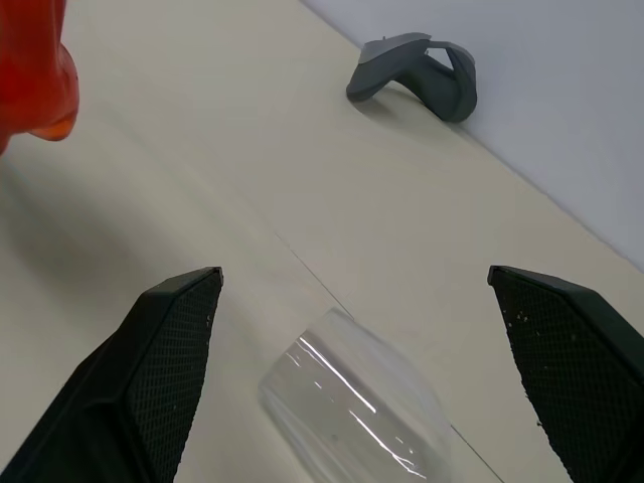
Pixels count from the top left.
distance from camera to the surface at [255, 335]? 27.2 centimetres.
Who's farther from the camera here, the surface at [253, 194] or the surface at [438, 105]? The surface at [438, 105].
Estimate how far from the lens the surface at [389, 323] is. 31.9 centimetres.
Find the distance between the surface at [438, 105] and the surface at [526, 356]. 50.7 centimetres.
How far does the camera sit from the surface at [526, 356]? 8.6 centimetres.
how far the surface at [253, 194] from the surface at [271, 432] 19.9 centimetres.
dist the surface at [255, 335] to the surface at [389, 323]? 11.1 centimetres.
